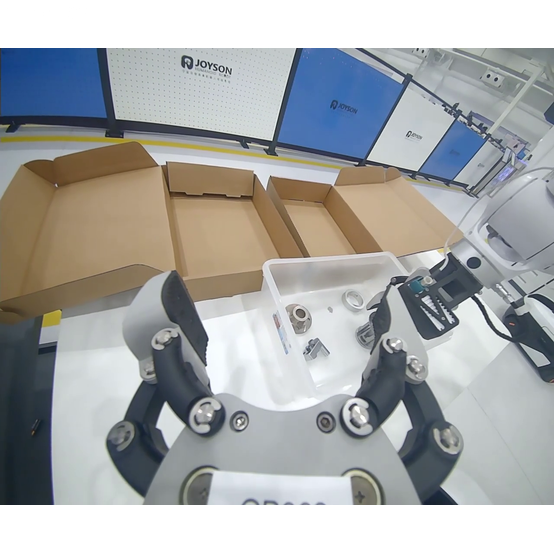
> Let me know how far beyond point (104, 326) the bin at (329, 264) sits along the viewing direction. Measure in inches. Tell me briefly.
4.1 inches, approximately.
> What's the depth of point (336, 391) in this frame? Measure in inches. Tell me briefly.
Somewhere near 12.6 inches.
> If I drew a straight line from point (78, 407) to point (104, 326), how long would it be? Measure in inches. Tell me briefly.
I'd say 4.2 inches.
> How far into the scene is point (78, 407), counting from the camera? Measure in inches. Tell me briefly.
Its depth is about 9.1 inches.
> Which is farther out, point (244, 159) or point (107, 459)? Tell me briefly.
The more distant is point (244, 159).
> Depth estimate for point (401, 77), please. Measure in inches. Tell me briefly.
It's roughly 77.1 inches from the lens.
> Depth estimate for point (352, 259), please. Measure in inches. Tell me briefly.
Roughly 16.4 inches from the viewpoint.
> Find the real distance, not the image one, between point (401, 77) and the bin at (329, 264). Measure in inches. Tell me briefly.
approx 112.9 inches
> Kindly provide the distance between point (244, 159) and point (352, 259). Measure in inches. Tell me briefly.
Close to 65.6 inches.
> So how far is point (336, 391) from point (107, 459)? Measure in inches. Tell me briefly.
The distance is about 12.1 inches.
